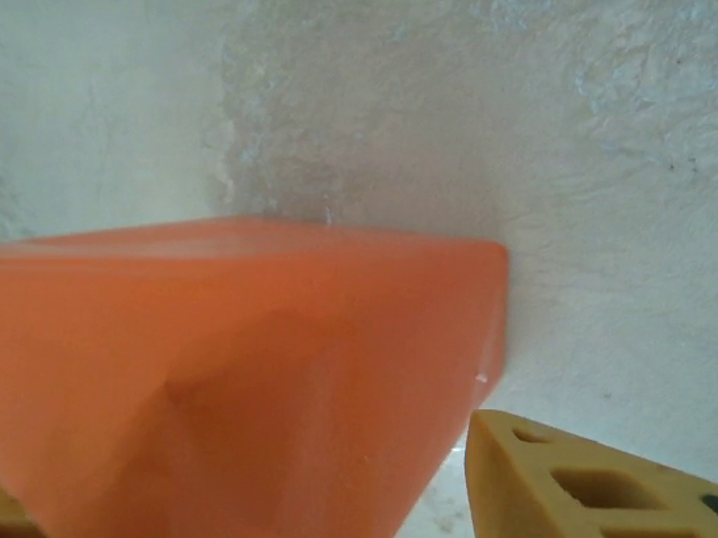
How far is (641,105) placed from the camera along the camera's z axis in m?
0.206

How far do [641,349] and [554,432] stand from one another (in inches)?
6.43

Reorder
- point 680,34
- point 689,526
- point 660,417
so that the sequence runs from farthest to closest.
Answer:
point 660,417
point 680,34
point 689,526

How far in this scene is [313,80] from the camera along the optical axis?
0.269 metres

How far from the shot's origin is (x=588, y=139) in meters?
0.216

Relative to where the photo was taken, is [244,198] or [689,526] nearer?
[689,526]

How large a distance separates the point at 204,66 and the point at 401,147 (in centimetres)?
13.7

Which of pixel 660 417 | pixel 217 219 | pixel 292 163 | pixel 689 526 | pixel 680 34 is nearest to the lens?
pixel 689 526

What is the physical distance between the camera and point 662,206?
8.21 inches

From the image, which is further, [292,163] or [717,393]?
[292,163]

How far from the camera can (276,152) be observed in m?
0.288

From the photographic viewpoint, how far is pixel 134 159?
341 mm

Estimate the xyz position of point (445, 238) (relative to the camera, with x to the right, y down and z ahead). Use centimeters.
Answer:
(4.0, -1.4, 24.0)

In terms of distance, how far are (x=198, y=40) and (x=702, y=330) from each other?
29.6cm

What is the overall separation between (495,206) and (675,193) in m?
0.070

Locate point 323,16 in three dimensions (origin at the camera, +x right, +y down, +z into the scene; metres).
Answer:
(-0.018, -0.130, 0.260)

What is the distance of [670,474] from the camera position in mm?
71

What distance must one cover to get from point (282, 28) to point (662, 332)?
23.4 cm

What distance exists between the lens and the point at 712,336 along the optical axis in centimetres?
20.9

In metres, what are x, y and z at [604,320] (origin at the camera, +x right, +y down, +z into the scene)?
(0.105, 0.022, 0.226)

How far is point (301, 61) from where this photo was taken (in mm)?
271

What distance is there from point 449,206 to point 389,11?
9.9 centimetres
